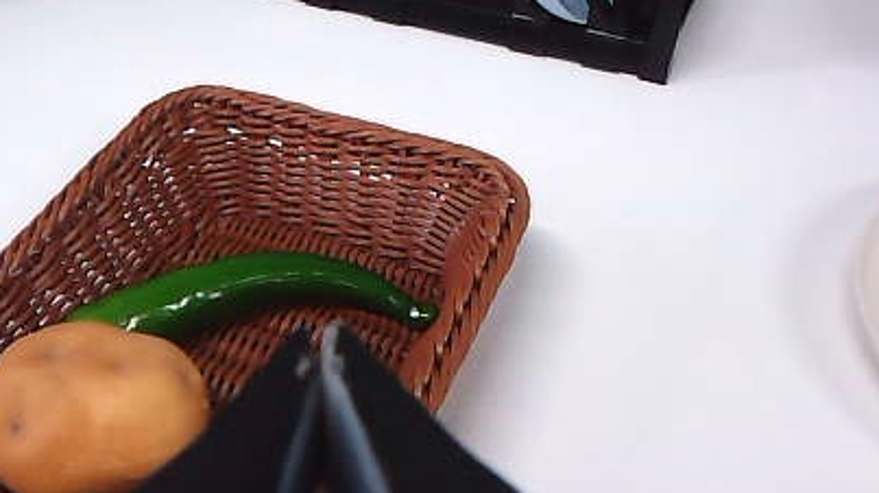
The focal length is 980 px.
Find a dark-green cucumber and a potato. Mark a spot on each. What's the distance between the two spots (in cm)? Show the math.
Dark-green cucumber: at (186, 302), depth ≈ 41.8 cm
Potato: at (90, 404), depth ≈ 34.4 cm
Difference in the image plane ≈ 3.4 cm
Depth difference = 41.8 - 34.4 = 7.4 cm
Distance = sqrt(difference in the image plane^2 + depth difference^2) = sqrt(3.4^2 + 7.4^2) = 8.1 cm
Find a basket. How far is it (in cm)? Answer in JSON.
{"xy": [221, 171], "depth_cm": 50.1}
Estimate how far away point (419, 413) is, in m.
0.103
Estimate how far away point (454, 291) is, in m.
0.400
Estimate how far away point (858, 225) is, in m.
0.493
